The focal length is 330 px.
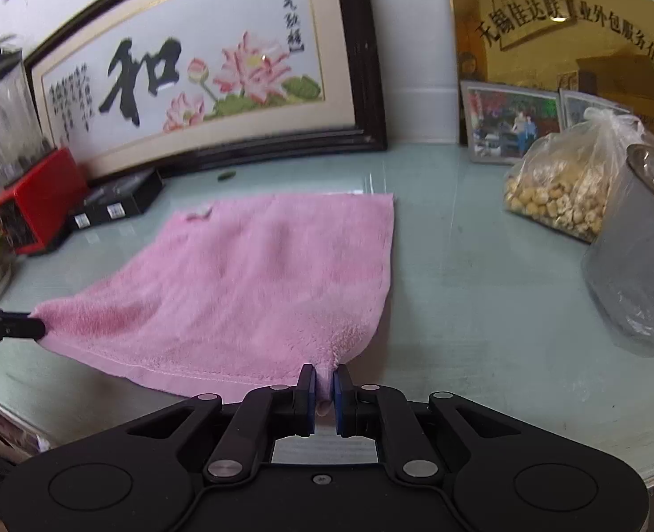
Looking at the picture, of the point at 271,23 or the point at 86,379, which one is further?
the point at 271,23

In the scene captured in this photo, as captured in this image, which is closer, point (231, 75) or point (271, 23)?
point (271, 23)

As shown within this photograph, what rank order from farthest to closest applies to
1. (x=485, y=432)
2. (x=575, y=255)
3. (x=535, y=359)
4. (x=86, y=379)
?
(x=575, y=255) > (x=86, y=379) > (x=535, y=359) > (x=485, y=432)

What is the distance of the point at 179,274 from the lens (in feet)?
1.10

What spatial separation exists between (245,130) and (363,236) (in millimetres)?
332

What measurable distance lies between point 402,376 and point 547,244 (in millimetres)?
236

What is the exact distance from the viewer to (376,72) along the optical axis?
1.494 ft

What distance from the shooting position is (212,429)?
0.247 ft

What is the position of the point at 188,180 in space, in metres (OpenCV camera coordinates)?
(-0.263, -0.167, 0.585)

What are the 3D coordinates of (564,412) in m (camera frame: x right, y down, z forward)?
(0.176, 0.103, 0.182)

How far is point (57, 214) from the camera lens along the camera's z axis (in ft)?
1.64

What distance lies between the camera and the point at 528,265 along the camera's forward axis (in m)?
0.30

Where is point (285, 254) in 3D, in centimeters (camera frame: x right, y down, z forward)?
(-4.3, -1.2, 34.0)

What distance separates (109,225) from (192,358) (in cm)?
45.2

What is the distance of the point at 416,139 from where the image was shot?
0.55 m

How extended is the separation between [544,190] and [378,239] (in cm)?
20.5

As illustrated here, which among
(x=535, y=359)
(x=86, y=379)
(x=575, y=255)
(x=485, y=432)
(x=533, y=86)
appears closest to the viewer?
(x=485, y=432)

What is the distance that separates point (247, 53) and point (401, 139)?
12.22 inches

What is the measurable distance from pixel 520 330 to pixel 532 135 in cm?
37.3

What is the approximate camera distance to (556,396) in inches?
7.60

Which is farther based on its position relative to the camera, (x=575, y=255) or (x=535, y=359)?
(x=575, y=255)

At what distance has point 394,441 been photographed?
0.06m

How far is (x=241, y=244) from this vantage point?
0.36 meters
